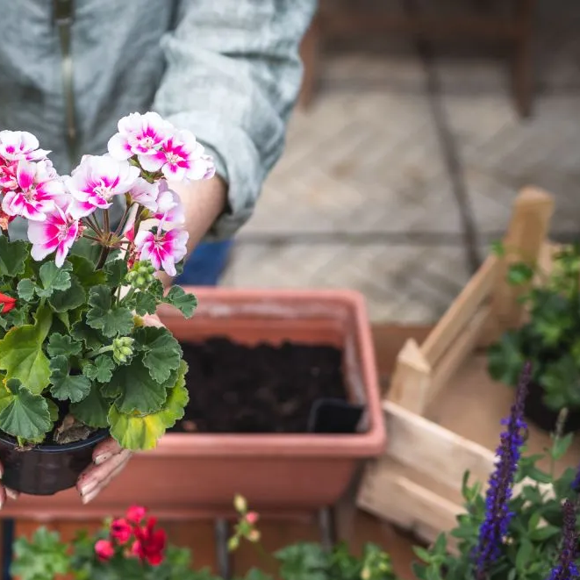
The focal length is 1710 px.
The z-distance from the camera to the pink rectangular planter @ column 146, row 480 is 1743 mm.
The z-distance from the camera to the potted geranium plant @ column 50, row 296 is 1327 mm.
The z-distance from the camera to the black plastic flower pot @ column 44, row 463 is 1424 mm.
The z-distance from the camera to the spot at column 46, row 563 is 1631 mm.
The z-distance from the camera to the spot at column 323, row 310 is 1894 mm.
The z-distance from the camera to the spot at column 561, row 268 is 1896 mm.
